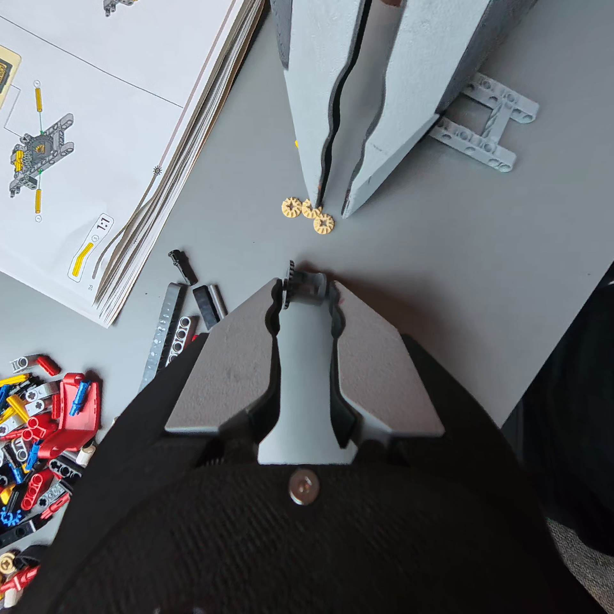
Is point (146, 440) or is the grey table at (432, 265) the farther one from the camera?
the grey table at (432, 265)

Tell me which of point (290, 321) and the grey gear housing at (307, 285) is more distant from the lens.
point (290, 321)

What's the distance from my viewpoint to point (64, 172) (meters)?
0.170m

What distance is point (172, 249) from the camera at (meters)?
0.169m

